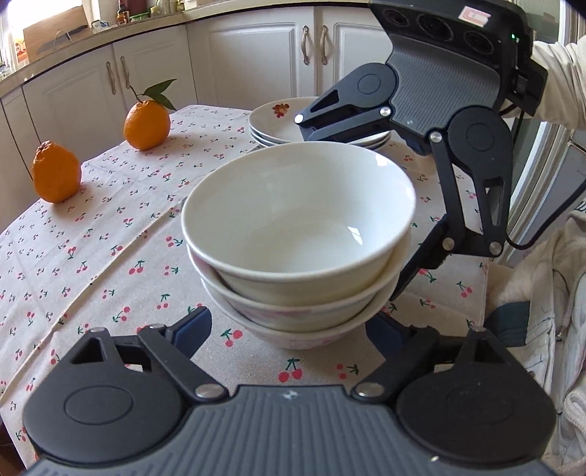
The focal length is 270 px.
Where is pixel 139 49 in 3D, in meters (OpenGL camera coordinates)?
(-0.596, 0.780, -0.744)

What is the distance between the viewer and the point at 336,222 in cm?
17.0

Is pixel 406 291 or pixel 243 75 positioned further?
pixel 243 75

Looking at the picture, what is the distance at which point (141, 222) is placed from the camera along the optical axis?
9.96 inches

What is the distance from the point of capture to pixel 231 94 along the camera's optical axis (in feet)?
3.385

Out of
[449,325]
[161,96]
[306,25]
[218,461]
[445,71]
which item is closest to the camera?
[218,461]

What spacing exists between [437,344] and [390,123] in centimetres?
13.6

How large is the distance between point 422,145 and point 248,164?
0.362 feet

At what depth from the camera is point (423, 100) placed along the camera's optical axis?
0.139m

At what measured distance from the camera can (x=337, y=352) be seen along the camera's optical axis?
161 mm

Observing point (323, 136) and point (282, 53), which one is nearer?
point (323, 136)

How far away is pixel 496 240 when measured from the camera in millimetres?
114

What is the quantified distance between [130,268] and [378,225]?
20.3cm

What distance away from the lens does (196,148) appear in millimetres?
365

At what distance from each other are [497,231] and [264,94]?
1.044 meters

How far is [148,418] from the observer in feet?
0.138

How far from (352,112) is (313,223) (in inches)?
3.46

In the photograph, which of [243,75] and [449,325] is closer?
[449,325]

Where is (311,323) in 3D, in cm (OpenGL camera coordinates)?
(0.8, -3.0, -10.5)

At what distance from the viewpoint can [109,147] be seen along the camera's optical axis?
85.9 cm

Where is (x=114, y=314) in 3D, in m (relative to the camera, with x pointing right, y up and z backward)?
(-0.138, -0.053, -0.179)

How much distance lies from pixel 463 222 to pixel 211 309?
170 millimetres

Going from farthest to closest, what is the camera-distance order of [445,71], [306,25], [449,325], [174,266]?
[306,25] > [174,266] > [449,325] > [445,71]
